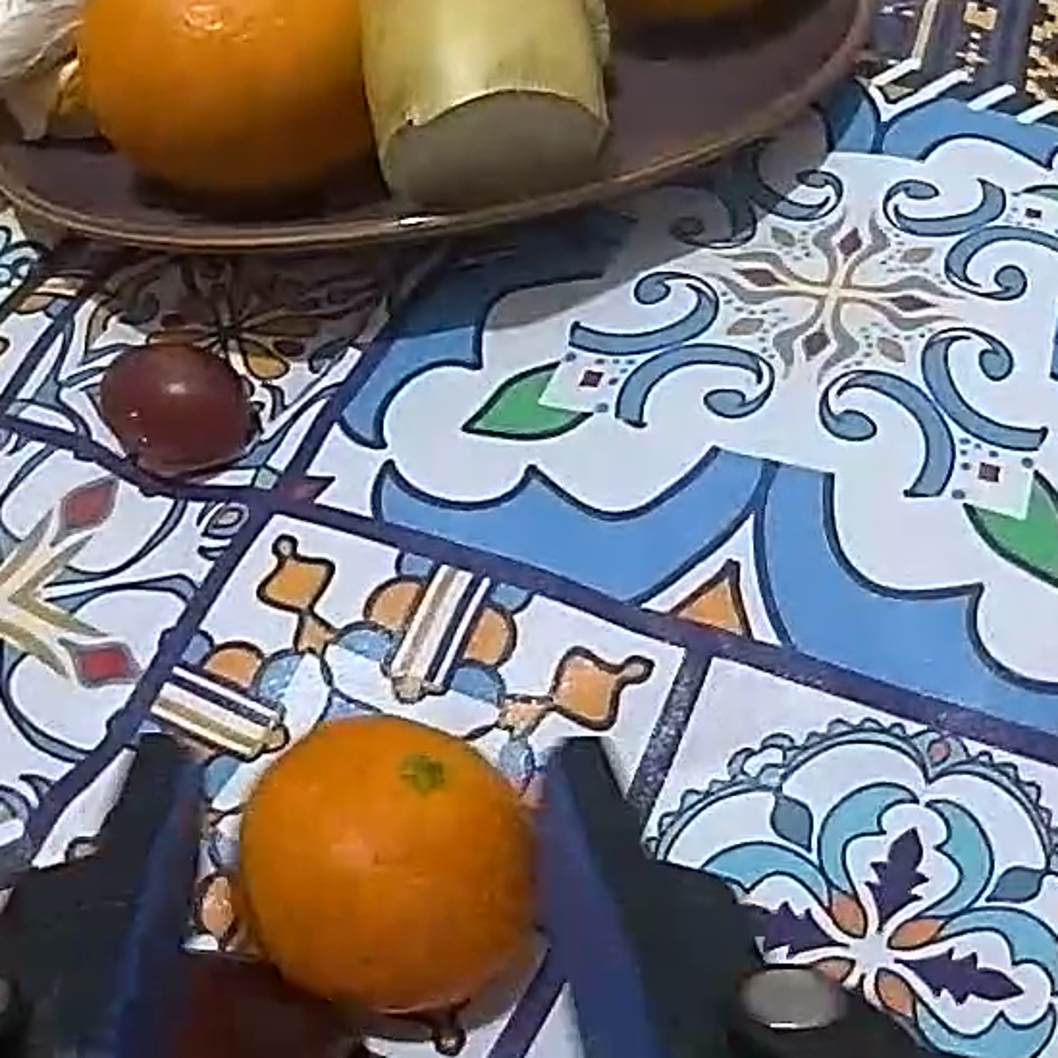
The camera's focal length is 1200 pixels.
Moving leftward in the image from the yellow-green cylindrical fruit at pixel (484,41), is the gripper heading toward or away from the dark fruit at pixel (174,405)?
=> toward
After turning this image a quarter turn counterclockwise, is the yellow-green cylindrical fruit at pixel (484,41) below or above the dark fruit at pixel (174,405)?
=> above
